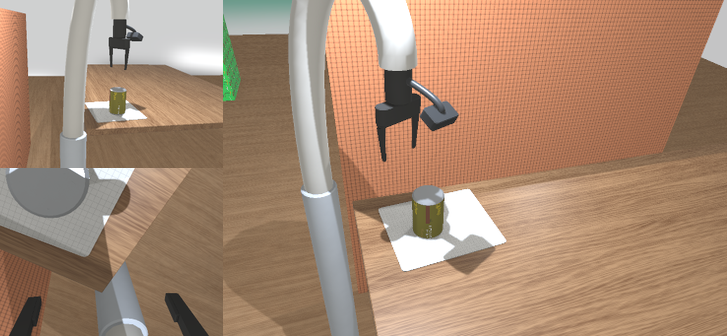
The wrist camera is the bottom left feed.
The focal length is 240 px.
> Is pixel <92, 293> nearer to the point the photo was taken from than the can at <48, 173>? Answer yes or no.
No.
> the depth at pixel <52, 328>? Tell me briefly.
From the viewpoint of this photo, pixel <52, 328> is 153cm away.
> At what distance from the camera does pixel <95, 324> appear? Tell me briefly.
Pixel <95, 324> lies at roughly 155cm from the camera.
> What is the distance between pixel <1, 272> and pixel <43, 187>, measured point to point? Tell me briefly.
The real-world distance between pixel <1, 272> and pixel <43, 187> is approximately 72cm.
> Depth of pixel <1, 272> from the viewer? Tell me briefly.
Pixel <1, 272> is at a depth of 84cm.
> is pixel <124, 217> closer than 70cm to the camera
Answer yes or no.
Yes.
